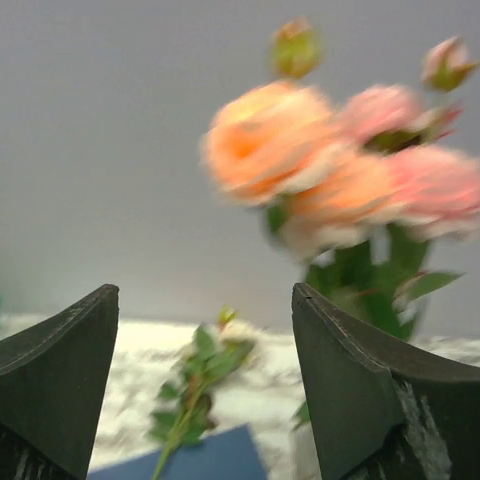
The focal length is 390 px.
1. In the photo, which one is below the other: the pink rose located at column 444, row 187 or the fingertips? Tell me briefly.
In the photo, the fingertips are below the pink rose located at column 444, row 187.
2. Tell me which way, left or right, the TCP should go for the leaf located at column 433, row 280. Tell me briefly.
Right for the leaf located at column 433, row 280.
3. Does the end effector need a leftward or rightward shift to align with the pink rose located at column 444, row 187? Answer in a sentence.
Pretty sure it's right.
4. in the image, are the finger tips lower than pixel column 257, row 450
No.
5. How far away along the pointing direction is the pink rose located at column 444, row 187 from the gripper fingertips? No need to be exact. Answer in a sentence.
That'd be 0.09 m.
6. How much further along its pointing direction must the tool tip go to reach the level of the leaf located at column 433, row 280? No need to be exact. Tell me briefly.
0.07 m or so.
